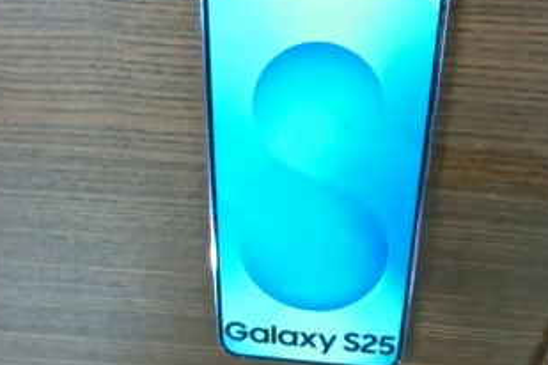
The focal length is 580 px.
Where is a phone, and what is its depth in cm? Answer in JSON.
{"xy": [325, 18], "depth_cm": 16.5}
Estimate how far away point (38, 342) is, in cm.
23.6
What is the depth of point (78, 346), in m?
0.236
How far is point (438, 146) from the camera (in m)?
0.188
